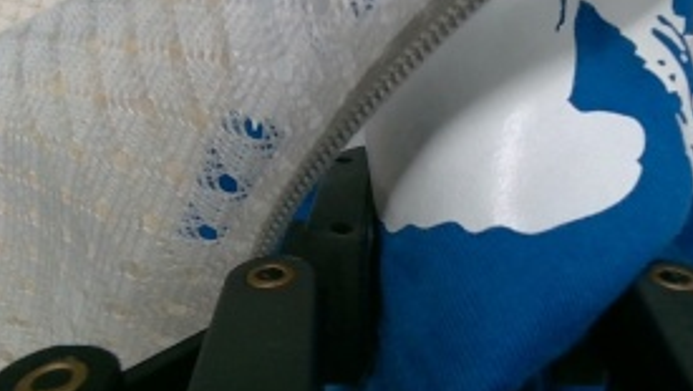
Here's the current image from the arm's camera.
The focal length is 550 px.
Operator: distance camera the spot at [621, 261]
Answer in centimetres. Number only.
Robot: 6.6
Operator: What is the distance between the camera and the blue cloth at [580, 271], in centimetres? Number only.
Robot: 6.5
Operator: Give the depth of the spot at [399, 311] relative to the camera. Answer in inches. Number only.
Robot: 3.0
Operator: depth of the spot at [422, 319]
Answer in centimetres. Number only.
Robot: 7.2
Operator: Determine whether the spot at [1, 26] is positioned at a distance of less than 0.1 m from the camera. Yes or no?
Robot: No
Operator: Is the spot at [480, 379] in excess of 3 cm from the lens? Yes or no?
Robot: Yes
